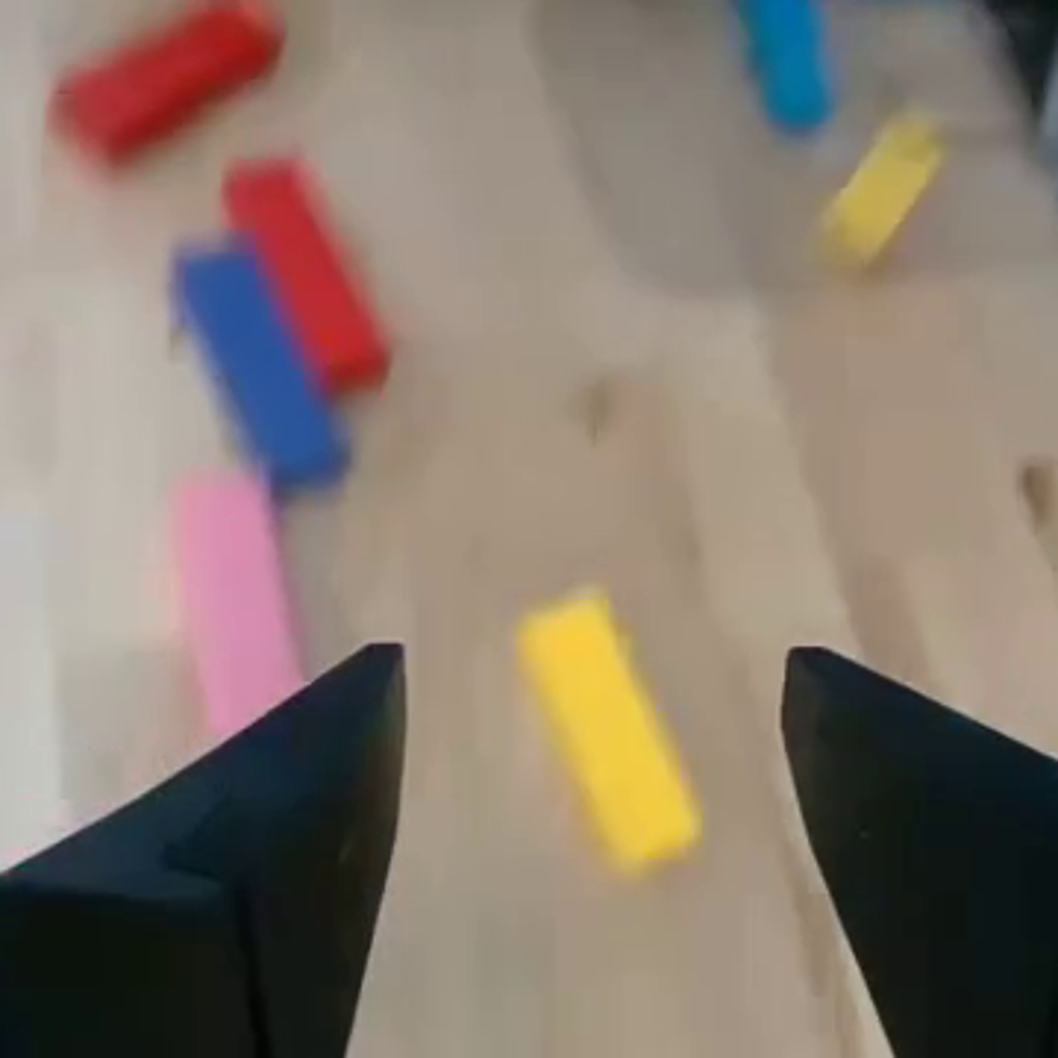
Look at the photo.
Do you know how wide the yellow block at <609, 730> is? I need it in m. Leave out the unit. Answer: 0.028
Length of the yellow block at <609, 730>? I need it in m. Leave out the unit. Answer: 0.072
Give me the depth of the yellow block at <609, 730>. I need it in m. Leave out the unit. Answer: 0.257
